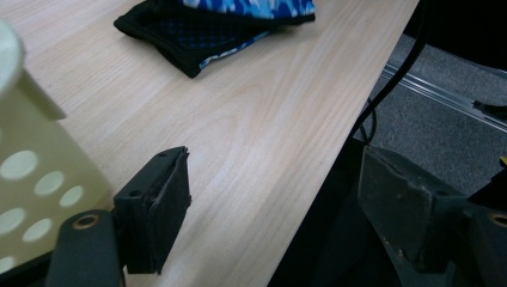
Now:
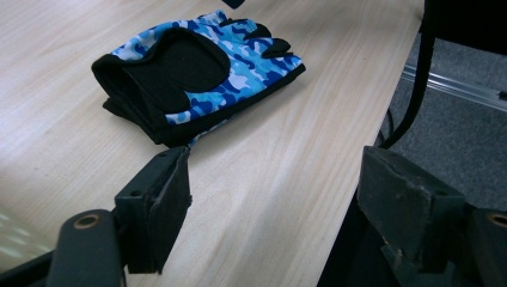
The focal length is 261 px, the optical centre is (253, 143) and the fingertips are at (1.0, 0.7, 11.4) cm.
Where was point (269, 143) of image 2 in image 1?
[274, 81]
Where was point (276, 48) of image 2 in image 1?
out of view
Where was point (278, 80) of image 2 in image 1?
[286, 17]
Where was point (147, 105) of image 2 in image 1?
[163, 27]
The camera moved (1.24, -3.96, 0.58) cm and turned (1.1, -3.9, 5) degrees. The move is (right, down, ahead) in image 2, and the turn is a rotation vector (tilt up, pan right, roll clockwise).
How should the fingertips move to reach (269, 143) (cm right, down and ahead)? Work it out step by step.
In image 1: (274, 81)
Lens distortion: small
Corrected for the turn = (274, 81) rotated by (-1.1, 3.9, -5) degrees = (287, 83)
Disparity in y = 83 − 143 = -60 px
Pixels from centre = 83 − 143 = -60 px
Depth = (focal length × move down − pixels from centre × move ahead) ÷ disparity = (261 × (-3.96) − (-60) × 0.58) ÷ (-60) = (-1033.56 − (-34.8)) ÷ (-60) = -998.76 ÷ (-60) = 16.6 cm
Right of the camera = (x − centre x) × depth ÷ focal length = (269 − 253) × 16.6 ÷ 261 = 1.0 cm
Down from the camera = (y − centre y) × depth ÷ focal length = (143 − 143) × 16.6 ÷ 261 = 0.0 cm
From the fingertips = (right, down, depth) − fingertips = (1.0, 0.0, 16.6) − (1.0, 0.7, 11.4) = (0.0, -0.7, 5.2) cm
If I closed now, would that point be between the fingertips? no
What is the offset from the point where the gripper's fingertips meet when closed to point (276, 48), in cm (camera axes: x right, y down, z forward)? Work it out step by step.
In image 1: out of view, so can't triangulate
Depth ≈ 17.5 cm
Right of the camera = (x − centre x) × depth ÷ focal length = (276 − 253) × 17.5 ÷ 261 = 1.5 cm
Down from the camera = (y − centre y) × depth ÷ focal length = (48 − 143) × 17.5 ÷ 261 = -6.4 cm
From the fingertips = (right, down, depth) − fingertips = (1.5, -6.4, 17.5) − (1.0, 0.7, 11.4) = (0.5, -7.1, 6.1) cm
If I closed now, would that point be between the fingertips? no
